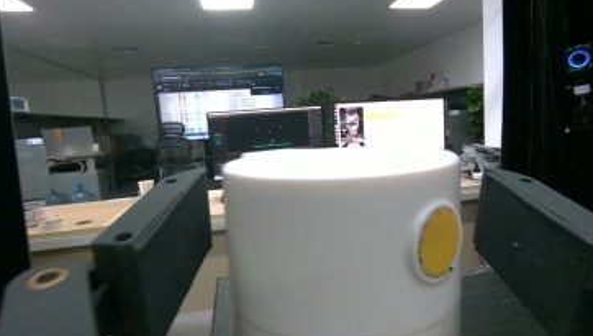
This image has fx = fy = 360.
[request] Checking: how far is pixel column 192, row 304 from my camera right now?
[reply] 4.3 feet
[request] Could you work out the distance between pixel column 27, row 40 and pixel column 176, row 127?
[reply] 7.6 feet
[request] In the actual world, pixel column 434, row 23 is how far from pixel column 454, row 28?
[reply] 1.4 feet
[request] Please tell me the depth of pixel column 434, row 23 as seen from the camera.
[reply] 16.2 feet
